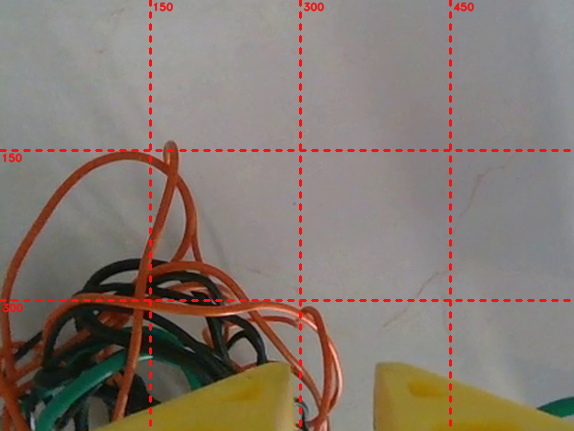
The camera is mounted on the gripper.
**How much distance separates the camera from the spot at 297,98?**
about 184 mm

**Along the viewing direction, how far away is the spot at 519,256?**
about 264 mm

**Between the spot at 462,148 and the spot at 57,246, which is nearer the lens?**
the spot at 57,246

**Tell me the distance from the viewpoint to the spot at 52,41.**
about 140 mm

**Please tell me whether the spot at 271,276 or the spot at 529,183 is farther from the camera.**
the spot at 529,183

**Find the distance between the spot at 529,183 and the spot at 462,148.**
about 57 mm

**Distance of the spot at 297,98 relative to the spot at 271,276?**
about 60 mm

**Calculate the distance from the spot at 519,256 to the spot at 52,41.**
about 222 mm

